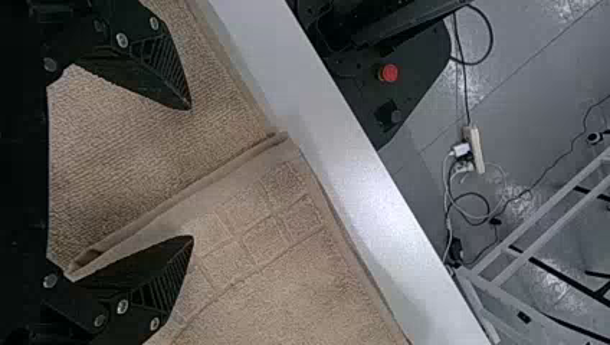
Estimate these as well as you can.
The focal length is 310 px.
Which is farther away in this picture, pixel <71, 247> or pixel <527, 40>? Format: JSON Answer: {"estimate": "pixel <527, 40>"}
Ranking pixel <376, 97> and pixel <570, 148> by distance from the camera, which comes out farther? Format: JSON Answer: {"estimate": "pixel <570, 148>"}
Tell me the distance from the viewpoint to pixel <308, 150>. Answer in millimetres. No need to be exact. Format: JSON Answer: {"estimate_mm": 234}
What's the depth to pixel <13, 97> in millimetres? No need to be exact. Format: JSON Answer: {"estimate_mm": 85}
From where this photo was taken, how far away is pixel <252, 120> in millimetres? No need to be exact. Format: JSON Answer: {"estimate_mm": 212}
